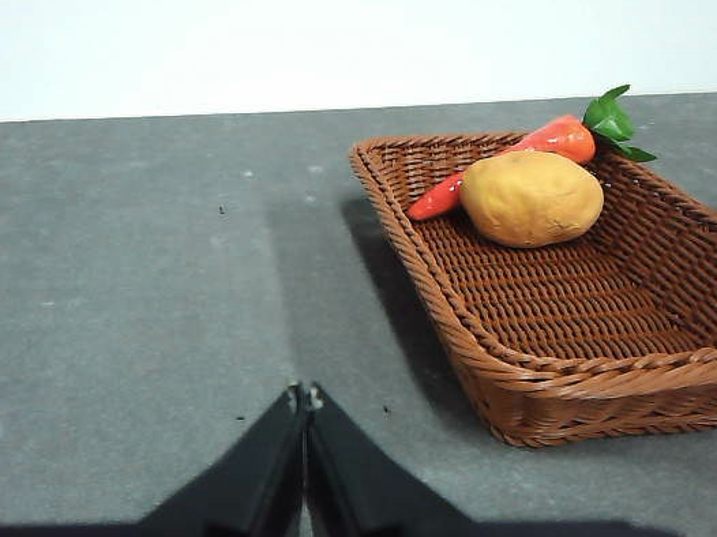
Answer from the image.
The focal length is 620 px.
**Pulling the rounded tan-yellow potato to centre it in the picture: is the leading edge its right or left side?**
Left

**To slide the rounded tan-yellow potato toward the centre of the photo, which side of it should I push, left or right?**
Right

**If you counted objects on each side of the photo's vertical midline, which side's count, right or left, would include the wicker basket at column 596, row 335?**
Right

